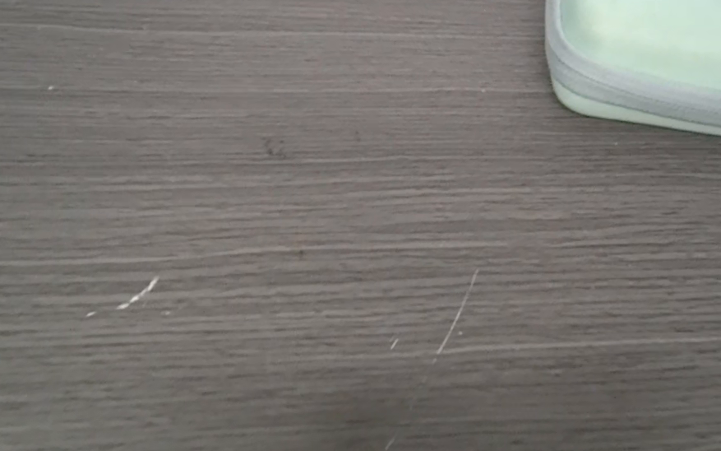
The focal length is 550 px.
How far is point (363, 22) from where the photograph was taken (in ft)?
0.77

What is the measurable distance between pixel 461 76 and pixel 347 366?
0.381 ft

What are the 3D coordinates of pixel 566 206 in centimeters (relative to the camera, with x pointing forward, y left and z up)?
(18.1, -7.1, 0.6)

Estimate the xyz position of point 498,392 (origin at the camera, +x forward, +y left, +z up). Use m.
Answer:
(0.151, -0.039, -0.043)

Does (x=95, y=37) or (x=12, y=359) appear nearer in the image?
(x=12, y=359)

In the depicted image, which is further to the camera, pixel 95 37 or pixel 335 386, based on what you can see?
pixel 95 37

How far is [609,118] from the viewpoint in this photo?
19.9cm

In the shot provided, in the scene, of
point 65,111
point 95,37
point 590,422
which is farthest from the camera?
point 95,37

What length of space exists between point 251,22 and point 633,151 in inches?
6.39

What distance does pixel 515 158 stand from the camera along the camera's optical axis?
0.19 m

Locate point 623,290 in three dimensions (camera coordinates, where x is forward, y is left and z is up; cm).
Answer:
(16.3, -8.2, -1.9)

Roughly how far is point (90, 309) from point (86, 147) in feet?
0.19

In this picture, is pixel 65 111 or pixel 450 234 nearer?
pixel 450 234

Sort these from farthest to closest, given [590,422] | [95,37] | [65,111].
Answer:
1. [95,37]
2. [65,111]
3. [590,422]

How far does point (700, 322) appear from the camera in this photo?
156 millimetres

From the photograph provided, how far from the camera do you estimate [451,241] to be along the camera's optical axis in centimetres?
17.6

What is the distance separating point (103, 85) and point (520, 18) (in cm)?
16.8

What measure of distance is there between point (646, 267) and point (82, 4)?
24.3 centimetres

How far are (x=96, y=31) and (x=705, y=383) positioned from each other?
250 millimetres

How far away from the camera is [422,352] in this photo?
0.522 feet

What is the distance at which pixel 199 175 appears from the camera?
197 mm

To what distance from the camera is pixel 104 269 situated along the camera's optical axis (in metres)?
0.18

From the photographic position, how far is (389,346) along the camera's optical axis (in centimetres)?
16.1
